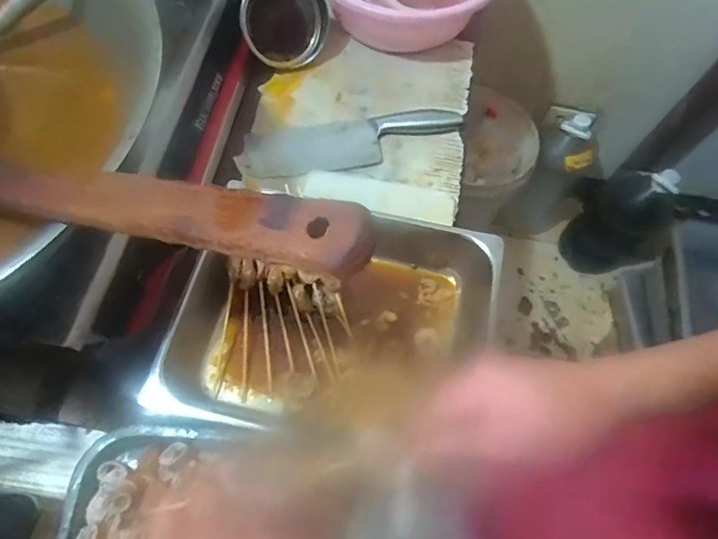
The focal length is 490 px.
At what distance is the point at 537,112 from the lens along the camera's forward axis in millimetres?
1320

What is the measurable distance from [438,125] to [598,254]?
1.093m

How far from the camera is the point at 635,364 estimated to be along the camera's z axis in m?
0.294

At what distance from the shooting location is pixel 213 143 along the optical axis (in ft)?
2.158

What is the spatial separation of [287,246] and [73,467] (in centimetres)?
35.0

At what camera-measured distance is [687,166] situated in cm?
136.7

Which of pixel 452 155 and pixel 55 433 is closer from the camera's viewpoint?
pixel 55 433

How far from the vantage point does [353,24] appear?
0.723 meters

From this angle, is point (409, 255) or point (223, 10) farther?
point (223, 10)

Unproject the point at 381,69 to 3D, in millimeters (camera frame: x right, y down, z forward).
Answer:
(34, -295, 725)

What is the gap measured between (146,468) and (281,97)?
513 mm

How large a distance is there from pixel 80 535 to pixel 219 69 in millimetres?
552

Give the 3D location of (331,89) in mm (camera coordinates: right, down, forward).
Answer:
(-40, -266, 726)

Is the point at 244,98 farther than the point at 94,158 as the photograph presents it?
Yes

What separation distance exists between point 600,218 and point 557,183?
0.791 ft

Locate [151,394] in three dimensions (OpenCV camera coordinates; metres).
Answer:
(-0.190, 0.115, 0.450)

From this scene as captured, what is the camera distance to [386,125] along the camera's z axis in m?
0.695

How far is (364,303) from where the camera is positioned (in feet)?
1.876

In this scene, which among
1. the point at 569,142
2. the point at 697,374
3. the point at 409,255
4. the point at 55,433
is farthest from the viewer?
the point at 569,142

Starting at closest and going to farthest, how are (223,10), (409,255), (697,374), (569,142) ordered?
1. (697,374)
2. (409,255)
3. (223,10)
4. (569,142)

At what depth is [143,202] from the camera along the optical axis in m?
0.281

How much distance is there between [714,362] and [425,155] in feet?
1.534

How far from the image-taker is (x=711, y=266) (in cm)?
110.9
